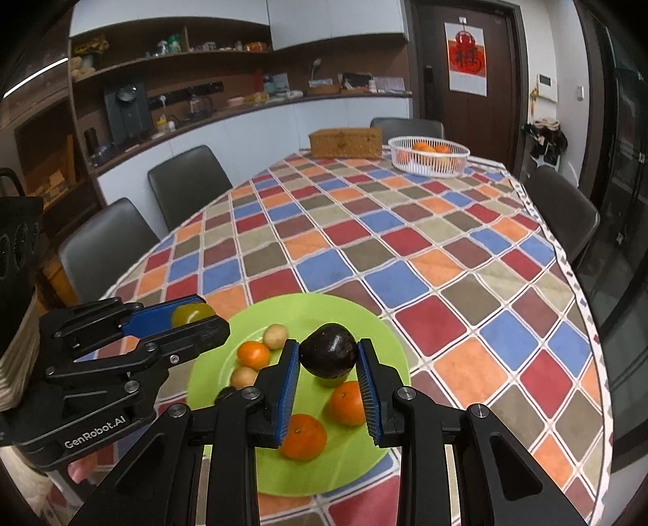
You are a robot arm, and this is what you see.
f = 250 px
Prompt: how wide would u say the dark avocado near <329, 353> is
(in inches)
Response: 1.1 inches

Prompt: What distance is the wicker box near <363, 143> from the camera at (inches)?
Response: 29.7 inches

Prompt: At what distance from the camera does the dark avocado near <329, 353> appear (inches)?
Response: 4.6 inches

